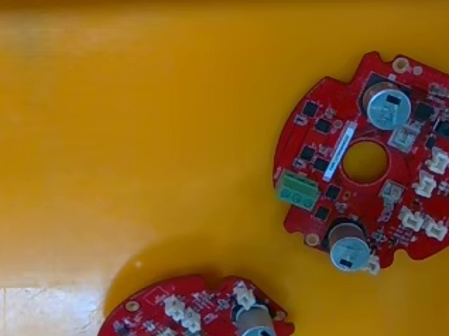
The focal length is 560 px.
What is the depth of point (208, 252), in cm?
25.6
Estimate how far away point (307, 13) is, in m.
0.216
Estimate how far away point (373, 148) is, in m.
0.233
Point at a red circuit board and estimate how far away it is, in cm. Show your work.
Position in the image: (315, 127)
Edge pixels: (360, 224), (426, 67)
Apparent size = √((426 - 360)² + (224 - 67)²) = 170 px
Physical size ≈ 7.2 cm
Depth = focal length × physical size / apparent size = 560 × 7.2 / 170 = 23.7 cm
